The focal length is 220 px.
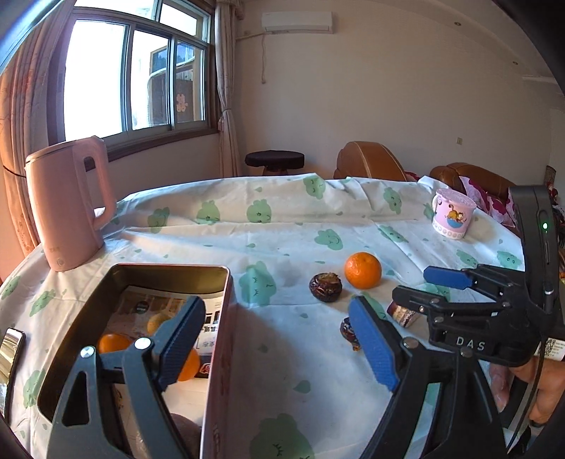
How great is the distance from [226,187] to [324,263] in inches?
9.30

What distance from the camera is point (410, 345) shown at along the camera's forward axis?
6.8cm

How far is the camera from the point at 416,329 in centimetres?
18.0

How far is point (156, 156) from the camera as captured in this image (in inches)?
50.76

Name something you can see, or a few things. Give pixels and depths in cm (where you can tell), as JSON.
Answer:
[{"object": "round stool", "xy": [275, 161], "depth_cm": 192.4}, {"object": "pink kettle", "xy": [67, 204]}, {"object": "wall air conditioner", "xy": [296, 23]}]

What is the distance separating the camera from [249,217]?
38.0cm

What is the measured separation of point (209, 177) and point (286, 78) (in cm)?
142.5

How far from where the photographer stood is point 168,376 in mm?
64

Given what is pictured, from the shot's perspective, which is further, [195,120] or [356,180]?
[195,120]

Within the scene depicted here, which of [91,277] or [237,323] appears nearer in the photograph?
[237,323]

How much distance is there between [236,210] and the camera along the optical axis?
377 mm

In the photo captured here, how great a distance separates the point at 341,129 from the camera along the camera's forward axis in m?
2.107

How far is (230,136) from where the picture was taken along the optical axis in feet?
6.832

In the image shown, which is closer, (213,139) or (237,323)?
(237,323)

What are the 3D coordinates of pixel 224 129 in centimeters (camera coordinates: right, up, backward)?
(-55.6, 119.3, -202.7)

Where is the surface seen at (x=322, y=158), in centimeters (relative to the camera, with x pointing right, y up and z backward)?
(53.7, 95.8, -232.5)

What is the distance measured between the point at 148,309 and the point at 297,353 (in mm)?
166

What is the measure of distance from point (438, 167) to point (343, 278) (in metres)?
2.679
